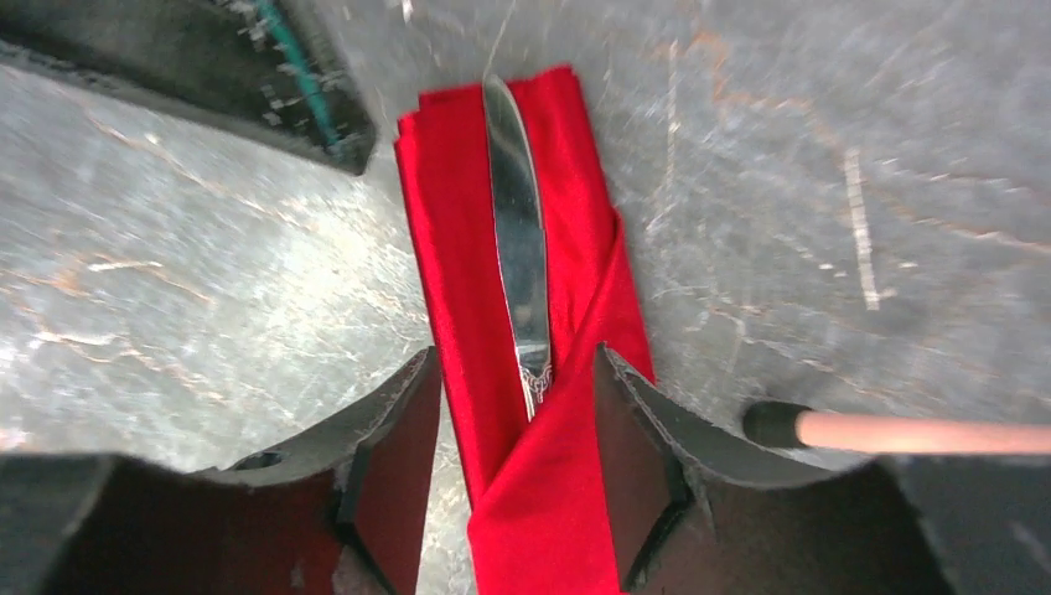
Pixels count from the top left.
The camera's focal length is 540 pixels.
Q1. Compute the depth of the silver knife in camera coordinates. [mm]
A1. It's 223 millimeters away.

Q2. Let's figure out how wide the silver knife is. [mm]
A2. It's about 20 millimeters across.

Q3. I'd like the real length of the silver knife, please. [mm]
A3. Approximately 137 millimeters.

